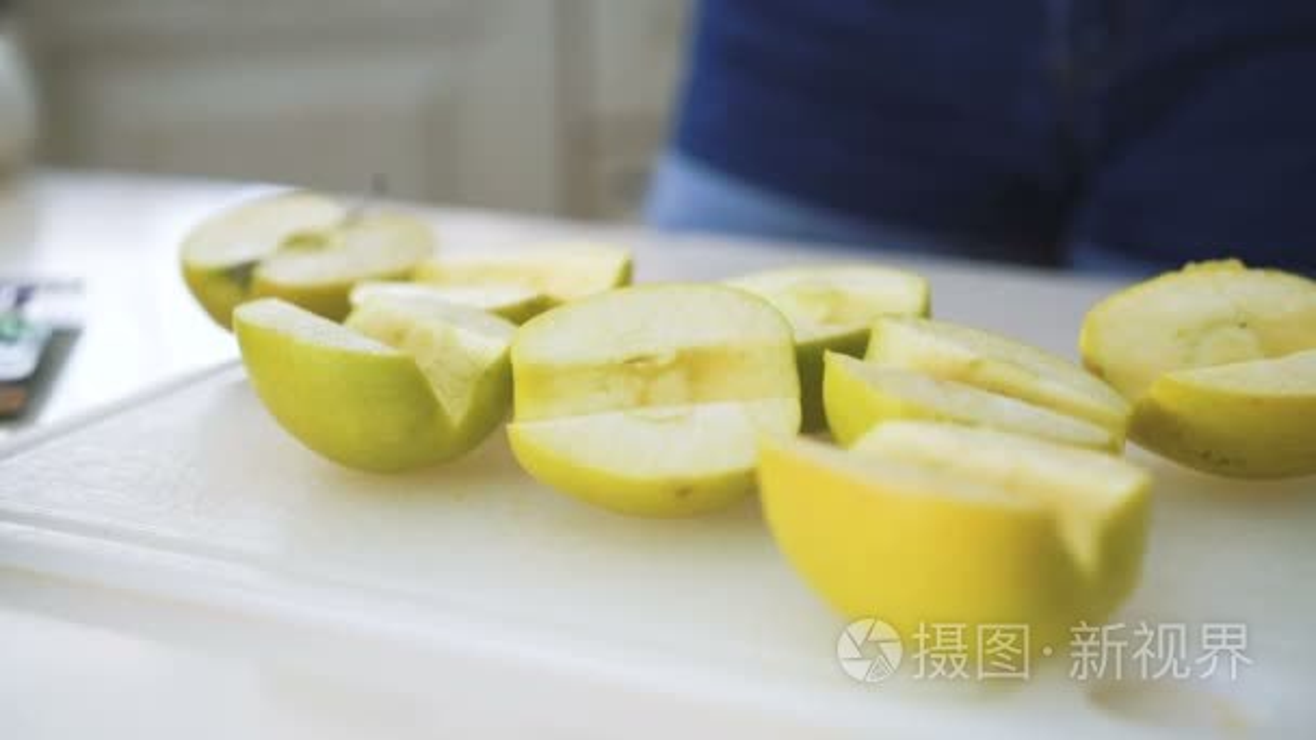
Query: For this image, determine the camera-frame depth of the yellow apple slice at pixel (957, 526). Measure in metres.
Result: 0.364 m
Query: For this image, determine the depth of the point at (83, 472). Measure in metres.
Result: 0.485 m
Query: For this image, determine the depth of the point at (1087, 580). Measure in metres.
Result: 0.372 m
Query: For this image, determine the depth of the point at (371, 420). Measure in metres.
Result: 0.453 m
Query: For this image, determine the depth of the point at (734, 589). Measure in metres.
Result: 0.421 m
